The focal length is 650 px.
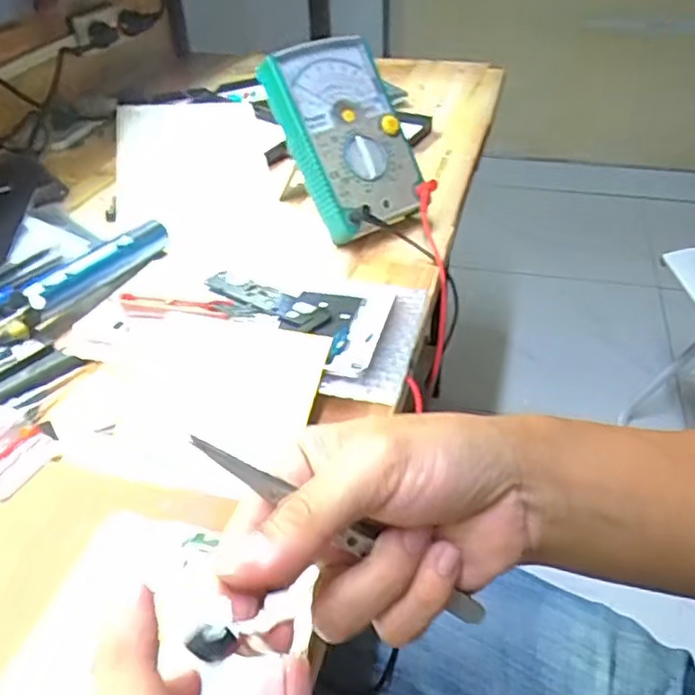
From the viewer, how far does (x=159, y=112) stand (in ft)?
2.36

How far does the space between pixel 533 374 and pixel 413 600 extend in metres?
1.63

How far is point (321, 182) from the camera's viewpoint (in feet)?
1.81

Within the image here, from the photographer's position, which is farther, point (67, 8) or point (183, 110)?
point (67, 8)

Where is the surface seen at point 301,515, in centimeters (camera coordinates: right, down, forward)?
(-1.5, 5.4, 20.6)

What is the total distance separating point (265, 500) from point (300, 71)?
1.467 ft

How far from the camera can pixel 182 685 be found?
6.89 inches

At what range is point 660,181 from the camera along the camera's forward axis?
2.27 m

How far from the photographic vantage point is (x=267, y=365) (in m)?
0.42

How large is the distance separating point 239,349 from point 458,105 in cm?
67.9

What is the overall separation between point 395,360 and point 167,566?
19.2 cm

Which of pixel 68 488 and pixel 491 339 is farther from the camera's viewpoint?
pixel 491 339

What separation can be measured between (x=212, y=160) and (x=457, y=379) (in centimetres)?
113.0

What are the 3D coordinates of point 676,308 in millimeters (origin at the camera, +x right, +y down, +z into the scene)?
(927, -110, 1822)

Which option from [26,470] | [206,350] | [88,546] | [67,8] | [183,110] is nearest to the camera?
[88,546]

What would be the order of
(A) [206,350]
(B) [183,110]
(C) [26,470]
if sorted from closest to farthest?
(C) [26,470] → (A) [206,350] → (B) [183,110]

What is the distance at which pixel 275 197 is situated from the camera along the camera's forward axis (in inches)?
26.79

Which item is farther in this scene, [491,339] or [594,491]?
[491,339]

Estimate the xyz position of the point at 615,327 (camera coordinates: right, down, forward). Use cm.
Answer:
(75.0, -5.7, 180.9)

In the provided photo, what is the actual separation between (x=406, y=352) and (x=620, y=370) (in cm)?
153.3

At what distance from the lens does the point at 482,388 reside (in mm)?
1762

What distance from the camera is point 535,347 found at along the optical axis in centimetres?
178.4

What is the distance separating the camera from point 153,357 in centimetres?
44.0
